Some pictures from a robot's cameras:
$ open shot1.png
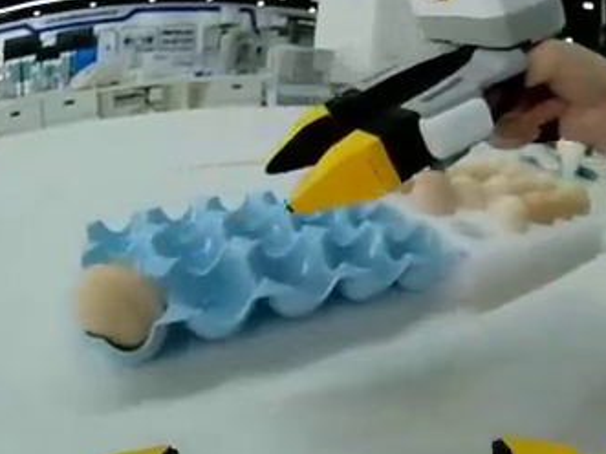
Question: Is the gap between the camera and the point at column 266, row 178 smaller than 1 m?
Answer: Yep.

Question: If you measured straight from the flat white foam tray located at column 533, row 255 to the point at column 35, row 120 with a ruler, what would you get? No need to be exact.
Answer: 2.73 m.

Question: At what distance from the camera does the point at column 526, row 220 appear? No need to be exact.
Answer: 0.30 m.

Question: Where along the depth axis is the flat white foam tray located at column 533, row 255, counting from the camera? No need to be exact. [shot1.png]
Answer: 0.27 m.

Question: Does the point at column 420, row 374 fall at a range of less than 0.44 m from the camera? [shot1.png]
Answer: Yep.

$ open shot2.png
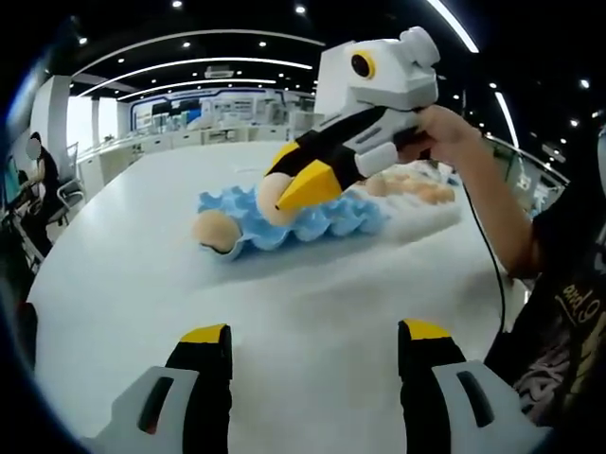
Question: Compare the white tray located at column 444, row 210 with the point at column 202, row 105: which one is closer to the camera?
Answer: The white tray located at column 444, row 210.

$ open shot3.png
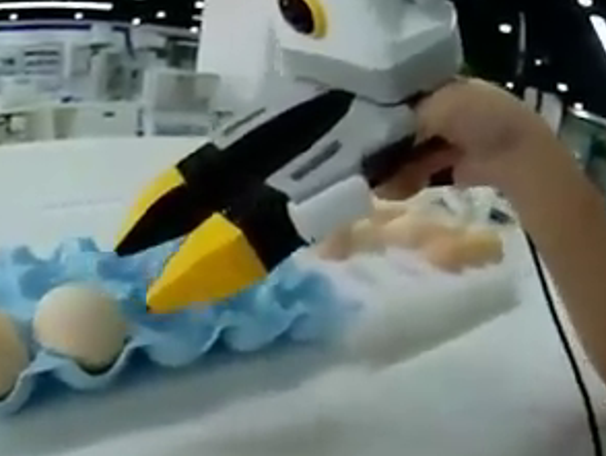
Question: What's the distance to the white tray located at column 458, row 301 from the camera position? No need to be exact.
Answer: 0.34 m.

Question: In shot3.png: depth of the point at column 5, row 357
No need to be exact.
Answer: 0.14 m.

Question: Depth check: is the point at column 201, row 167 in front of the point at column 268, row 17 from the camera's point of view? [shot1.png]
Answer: Yep.

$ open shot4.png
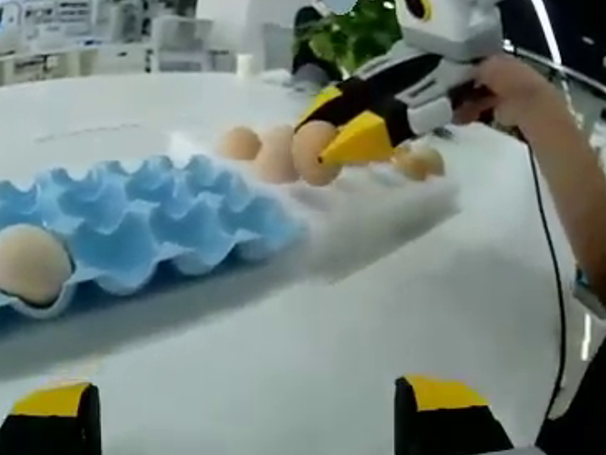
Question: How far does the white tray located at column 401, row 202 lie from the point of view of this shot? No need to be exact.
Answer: 0.31 m.

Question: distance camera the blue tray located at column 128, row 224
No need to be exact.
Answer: 0.18 m.

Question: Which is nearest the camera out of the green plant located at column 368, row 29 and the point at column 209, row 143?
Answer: The point at column 209, row 143.

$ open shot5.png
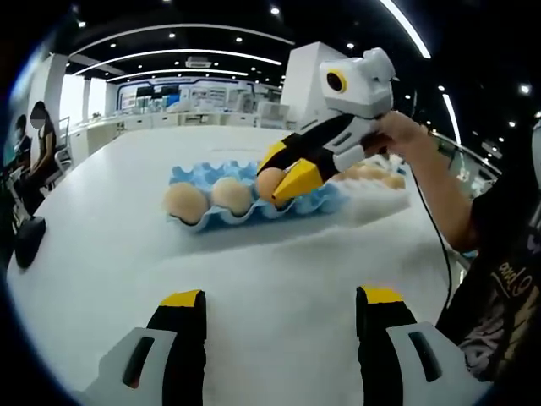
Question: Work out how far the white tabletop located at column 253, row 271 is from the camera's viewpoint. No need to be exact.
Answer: 0.15 m.

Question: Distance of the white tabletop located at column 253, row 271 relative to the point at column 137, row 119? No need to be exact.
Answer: 2.78 m.

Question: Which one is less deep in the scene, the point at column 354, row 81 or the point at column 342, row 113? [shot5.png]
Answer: The point at column 354, row 81.

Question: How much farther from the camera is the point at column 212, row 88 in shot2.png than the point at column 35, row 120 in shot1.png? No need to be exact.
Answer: 2.18 m.

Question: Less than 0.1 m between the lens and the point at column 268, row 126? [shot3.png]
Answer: Nope.

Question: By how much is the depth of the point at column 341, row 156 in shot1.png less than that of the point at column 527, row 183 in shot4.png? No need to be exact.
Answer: 0.48 m.

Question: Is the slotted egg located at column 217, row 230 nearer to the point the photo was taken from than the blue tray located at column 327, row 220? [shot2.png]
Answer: Yep.

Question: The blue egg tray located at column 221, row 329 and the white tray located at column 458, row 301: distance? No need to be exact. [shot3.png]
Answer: 0.22 m.

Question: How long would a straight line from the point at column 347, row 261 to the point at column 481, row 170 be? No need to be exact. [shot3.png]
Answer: 0.14 m.

